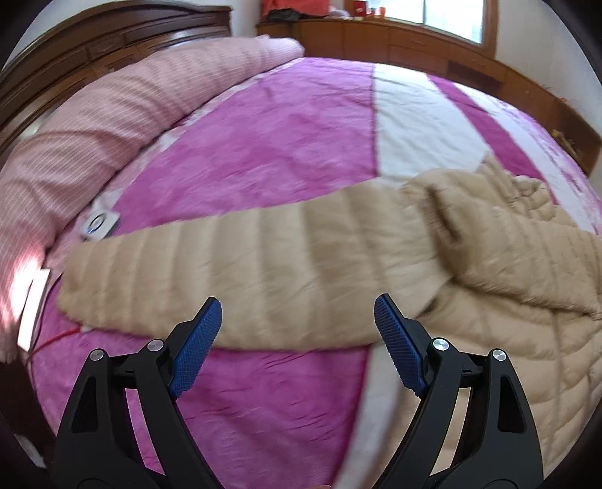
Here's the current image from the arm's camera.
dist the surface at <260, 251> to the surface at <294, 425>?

15.3 cm

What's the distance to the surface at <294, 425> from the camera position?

12.4 cm

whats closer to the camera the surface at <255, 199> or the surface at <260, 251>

the surface at <260, 251>

